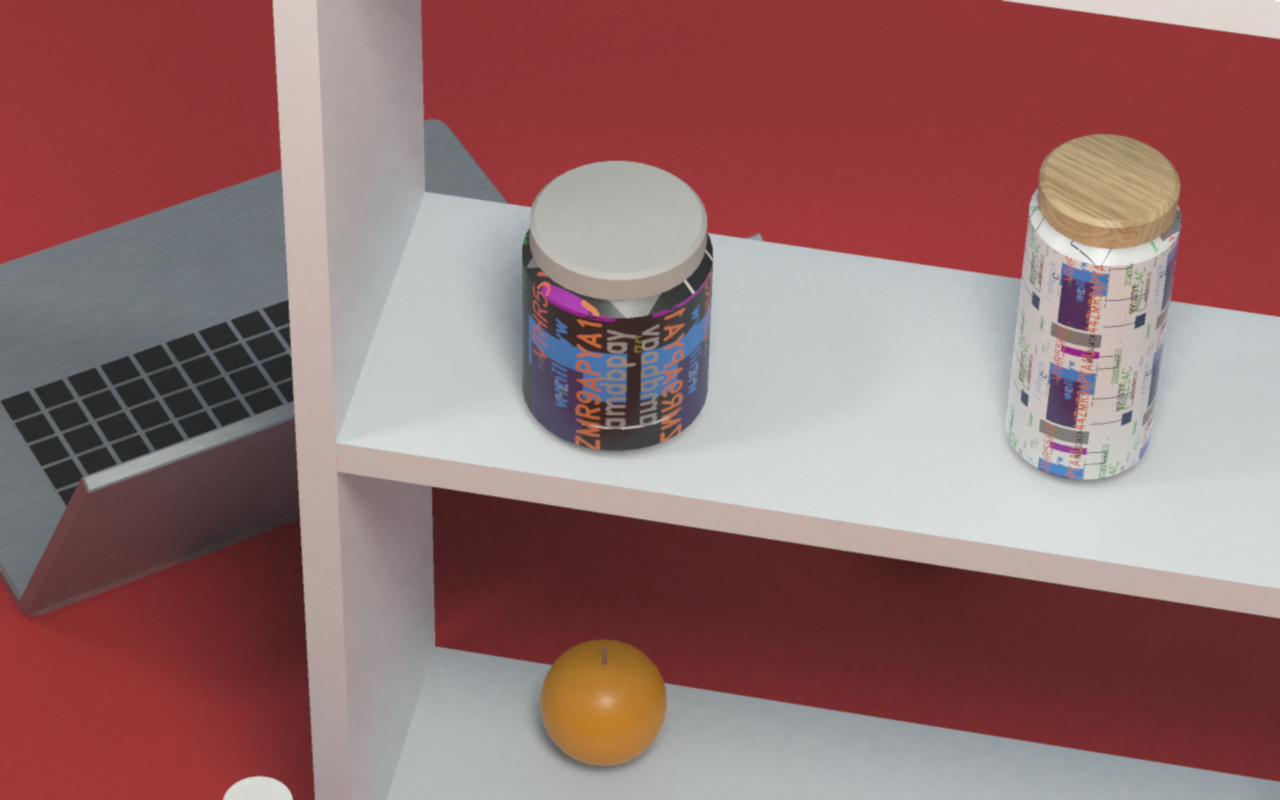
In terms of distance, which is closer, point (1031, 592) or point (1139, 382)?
point (1139, 382)

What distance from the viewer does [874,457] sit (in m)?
1.796

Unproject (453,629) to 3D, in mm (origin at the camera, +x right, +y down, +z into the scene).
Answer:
(-94, 115, 2152)

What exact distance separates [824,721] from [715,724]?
0.053 metres

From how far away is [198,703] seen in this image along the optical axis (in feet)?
6.935

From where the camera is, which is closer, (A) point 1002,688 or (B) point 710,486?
(B) point 710,486

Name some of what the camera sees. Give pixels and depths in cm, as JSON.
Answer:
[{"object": "jar", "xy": [616, 306], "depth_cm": 173.4}]

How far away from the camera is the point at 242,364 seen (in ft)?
7.441

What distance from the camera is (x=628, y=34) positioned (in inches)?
98.04

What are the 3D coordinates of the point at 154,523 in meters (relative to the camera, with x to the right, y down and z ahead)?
(-0.235, 0.060, 2.069)

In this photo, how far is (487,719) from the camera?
208.7cm

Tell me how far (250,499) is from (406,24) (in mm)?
378

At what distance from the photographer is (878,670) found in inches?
84.17

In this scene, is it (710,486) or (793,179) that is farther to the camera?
(793,179)

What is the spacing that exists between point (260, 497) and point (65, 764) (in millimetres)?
162

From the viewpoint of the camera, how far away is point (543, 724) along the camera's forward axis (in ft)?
6.842

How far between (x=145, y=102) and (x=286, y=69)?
0.797 m

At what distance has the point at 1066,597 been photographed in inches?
85.67
